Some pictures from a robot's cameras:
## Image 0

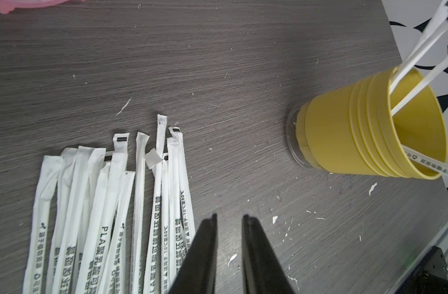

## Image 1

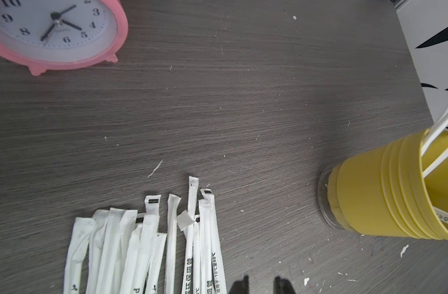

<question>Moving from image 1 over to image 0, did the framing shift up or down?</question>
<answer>down</answer>
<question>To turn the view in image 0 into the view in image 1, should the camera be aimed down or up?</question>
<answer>up</answer>
